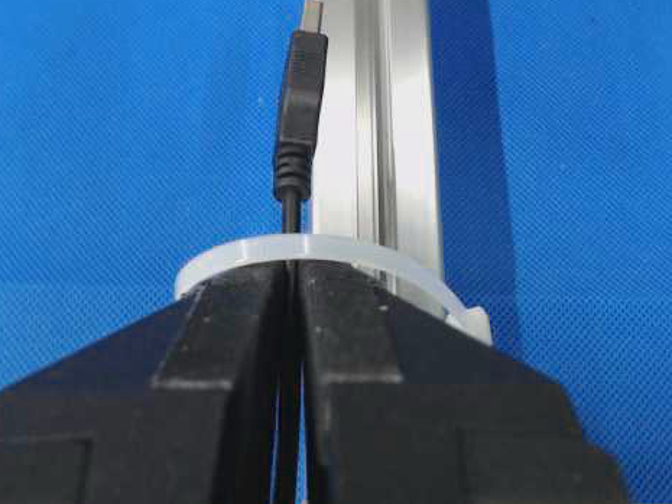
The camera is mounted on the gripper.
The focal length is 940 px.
**Question:** So how far away from us is the point at (665, 94) in this picture?
**Answer:** 10.2 inches or so.

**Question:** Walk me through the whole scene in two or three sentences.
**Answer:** A black gripper reaches in from the bottom of the frame, with a black USB-type cable running between its two fingers and the connector pointing away. A white plastic band, which looks like a cable tie, arcs across just past the fingertips, and a silver metal profile with a groove lies beyond it. Everything is over a blue textured surface.

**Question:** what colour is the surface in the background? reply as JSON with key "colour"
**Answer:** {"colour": "blue"}

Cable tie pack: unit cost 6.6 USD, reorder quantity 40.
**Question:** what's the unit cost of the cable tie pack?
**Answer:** 6.6 USD

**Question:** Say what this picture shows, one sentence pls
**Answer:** A gripper's black fingers around a black cable with a USB-type connector, next to a white plastic band and a silver grooved metal bar on a blue textured surface.

